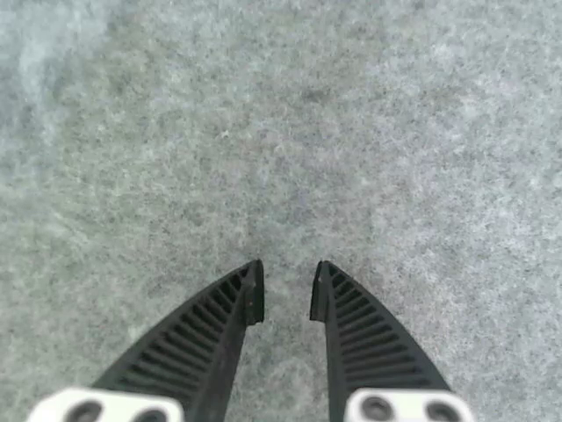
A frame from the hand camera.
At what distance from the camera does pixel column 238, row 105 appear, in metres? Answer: Roughly 0.139 metres
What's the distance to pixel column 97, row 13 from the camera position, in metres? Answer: Roughly 0.134 metres
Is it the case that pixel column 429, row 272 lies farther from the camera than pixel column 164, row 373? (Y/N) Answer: Y
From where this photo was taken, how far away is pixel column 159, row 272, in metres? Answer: Roughly 0.130 metres
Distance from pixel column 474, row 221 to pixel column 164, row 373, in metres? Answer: Roughly 0.120 metres
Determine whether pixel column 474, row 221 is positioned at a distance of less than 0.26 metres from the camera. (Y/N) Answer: Y
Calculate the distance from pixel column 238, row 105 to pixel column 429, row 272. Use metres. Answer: Roughly 0.091 metres
